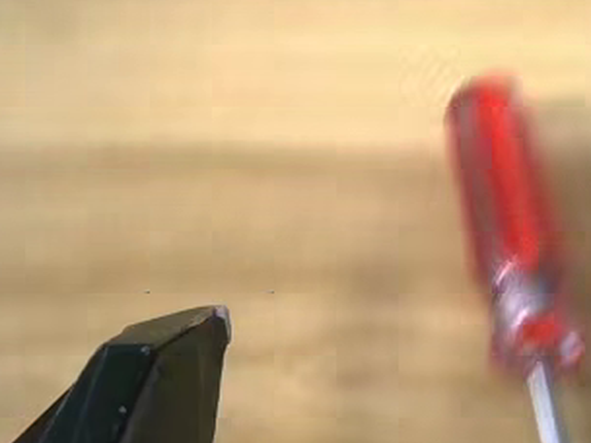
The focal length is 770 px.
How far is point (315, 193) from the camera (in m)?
0.202
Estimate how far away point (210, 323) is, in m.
0.099
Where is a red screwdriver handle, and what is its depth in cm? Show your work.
Position in the image: (512, 234)
Edges: (470, 235), (551, 216)
Size in pixels = sqrt((551 - 470)^2 + (235 - 216)^2) = 83 px
Actual size: about 1.9 cm
Distance from the camera = focal length * actual size / size in pixels = 770 * 1.9 / 83 = 17.6 cm
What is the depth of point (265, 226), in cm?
19.8
